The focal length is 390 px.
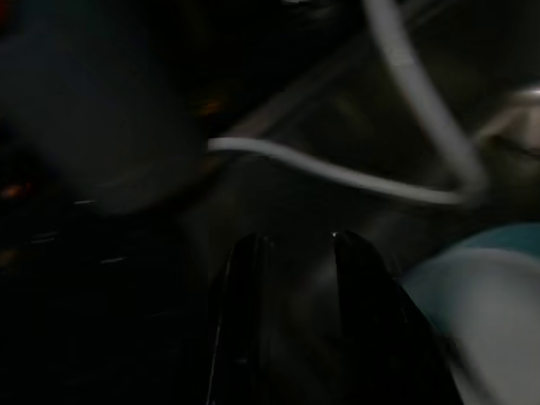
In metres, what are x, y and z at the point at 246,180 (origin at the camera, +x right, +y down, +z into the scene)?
(-0.022, -0.020, 0.351)

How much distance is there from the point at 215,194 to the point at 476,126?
322 mm

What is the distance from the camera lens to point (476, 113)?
444mm

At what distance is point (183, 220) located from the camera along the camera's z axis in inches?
12.59

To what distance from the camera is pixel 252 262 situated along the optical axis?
0.09 m

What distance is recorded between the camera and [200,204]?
0.33 meters

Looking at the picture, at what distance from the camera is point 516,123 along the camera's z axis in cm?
47.1

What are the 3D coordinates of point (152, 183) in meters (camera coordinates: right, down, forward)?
(-0.087, -0.014, 0.287)

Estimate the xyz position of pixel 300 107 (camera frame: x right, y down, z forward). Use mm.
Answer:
(29, -93, 375)

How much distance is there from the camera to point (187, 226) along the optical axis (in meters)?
0.32

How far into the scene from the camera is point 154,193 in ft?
0.95

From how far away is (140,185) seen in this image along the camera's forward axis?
0.28 meters

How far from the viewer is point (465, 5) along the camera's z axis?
0.42m
